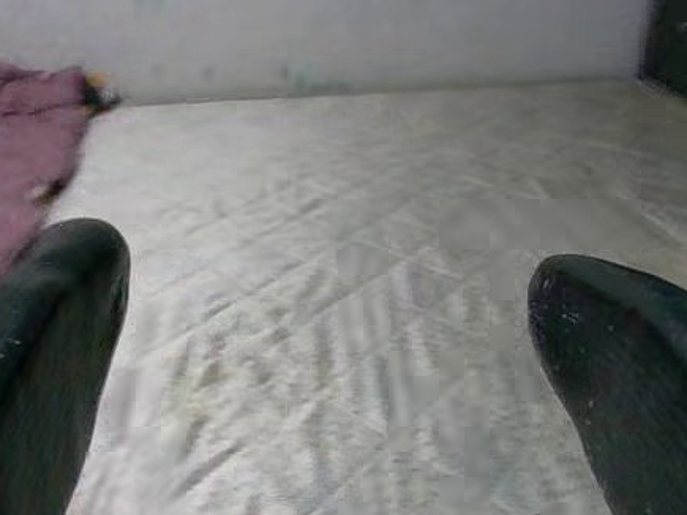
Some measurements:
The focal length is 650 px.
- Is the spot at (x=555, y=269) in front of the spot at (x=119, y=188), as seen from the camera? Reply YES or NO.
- YES.
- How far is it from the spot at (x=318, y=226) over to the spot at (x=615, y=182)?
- Somewhere around 0.507 meters.
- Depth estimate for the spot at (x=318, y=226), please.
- Looks like 0.973 meters.
